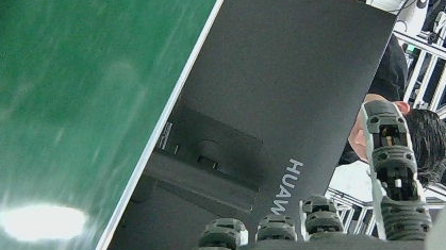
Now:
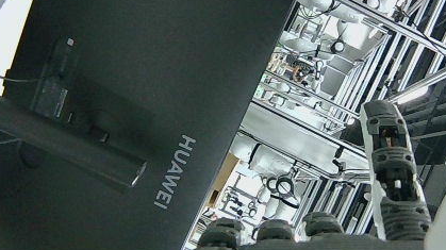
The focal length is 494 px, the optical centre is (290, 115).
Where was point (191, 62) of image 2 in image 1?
[295, 86]
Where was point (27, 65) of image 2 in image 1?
hidden
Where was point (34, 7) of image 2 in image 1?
hidden
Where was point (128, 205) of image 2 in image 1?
hidden
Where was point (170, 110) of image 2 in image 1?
[277, 135]
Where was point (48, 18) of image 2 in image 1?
hidden
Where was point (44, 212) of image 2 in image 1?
[150, 245]
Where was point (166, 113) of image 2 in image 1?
[273, 138]
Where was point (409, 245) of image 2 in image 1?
on the gripper
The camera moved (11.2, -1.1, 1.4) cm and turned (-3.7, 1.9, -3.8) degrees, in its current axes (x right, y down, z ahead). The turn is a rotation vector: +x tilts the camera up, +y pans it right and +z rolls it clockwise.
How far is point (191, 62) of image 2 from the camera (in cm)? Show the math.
Same point in image 1: (295, 86)
Lens distortion: small
Corrected for the turn = (295, 86) rotated by (3.7, -1.9, 3.8) degrees = (282, 54)
Disparity in x = 282 - 191 = 91 px
Pixels from centre = 282 - 290 = -8 px
Depth = (focal length * move right - pixels from centre * move ahead) / disparity = (494 * 11.2 - (-8) * 1.4) / 91 = (5532.8 - (-11.2)) / 91 = 5544 / 91 = 60.9 cm
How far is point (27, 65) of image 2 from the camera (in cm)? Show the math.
Same point in image 1: hidden, so can't triangulate
Depth by eye: about 65.2 cm
